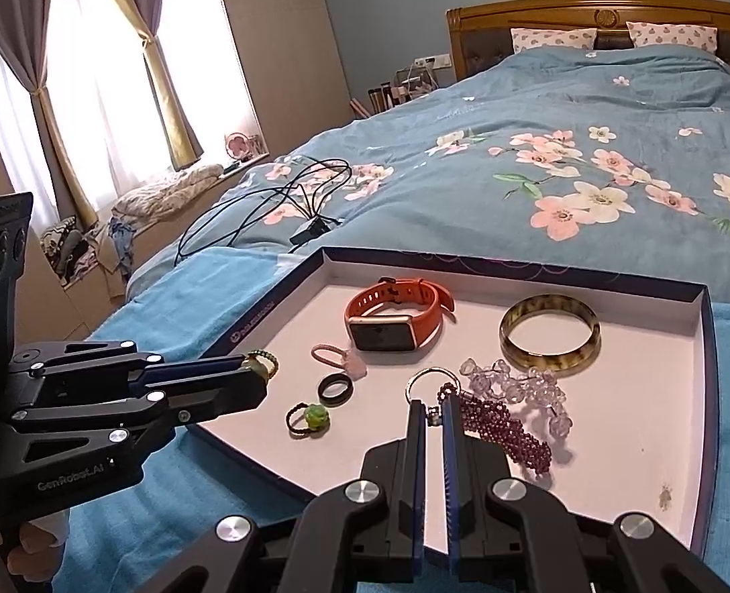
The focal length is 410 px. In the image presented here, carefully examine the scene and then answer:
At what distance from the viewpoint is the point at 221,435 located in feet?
0.82

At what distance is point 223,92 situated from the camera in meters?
2.35

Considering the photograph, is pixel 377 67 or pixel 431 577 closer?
pixel 431 577

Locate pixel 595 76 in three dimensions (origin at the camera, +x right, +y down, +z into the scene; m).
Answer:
(0.858, -0.883, 1.257)

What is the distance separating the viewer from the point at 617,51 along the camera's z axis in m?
1.32

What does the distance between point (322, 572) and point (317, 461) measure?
161 mm

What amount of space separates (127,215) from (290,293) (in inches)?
82.72

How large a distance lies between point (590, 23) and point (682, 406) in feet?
6.98

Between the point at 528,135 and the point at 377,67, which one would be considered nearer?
the point at 528,135

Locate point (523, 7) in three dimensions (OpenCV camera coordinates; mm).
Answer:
(756, -1539, 1653)

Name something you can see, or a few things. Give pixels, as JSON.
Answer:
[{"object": "metal ring", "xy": [425, 384]}]

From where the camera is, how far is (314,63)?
2.51 metres

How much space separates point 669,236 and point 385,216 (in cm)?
37.7

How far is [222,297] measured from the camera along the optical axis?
0.41 meters

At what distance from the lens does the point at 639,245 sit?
38.1 centimetres

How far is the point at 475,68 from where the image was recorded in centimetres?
201.4

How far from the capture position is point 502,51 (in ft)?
6.02
